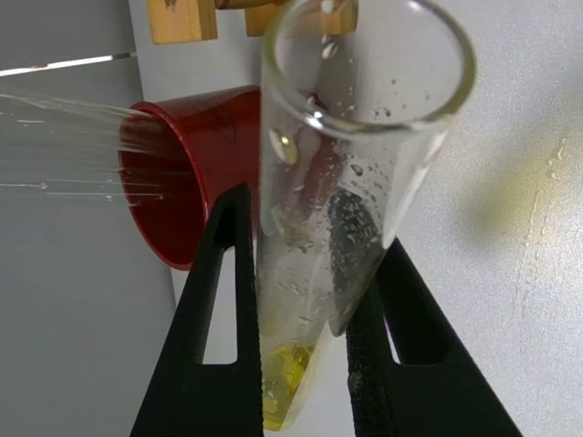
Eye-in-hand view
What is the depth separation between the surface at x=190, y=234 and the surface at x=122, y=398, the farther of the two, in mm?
203 mm
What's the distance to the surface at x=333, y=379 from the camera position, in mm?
348 mm
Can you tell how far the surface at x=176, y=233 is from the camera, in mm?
273 mm
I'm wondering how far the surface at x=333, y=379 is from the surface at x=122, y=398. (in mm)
233 mm
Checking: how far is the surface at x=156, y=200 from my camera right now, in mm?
278 mm
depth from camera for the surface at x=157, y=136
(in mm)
262 mm
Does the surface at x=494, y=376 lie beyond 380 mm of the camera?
No
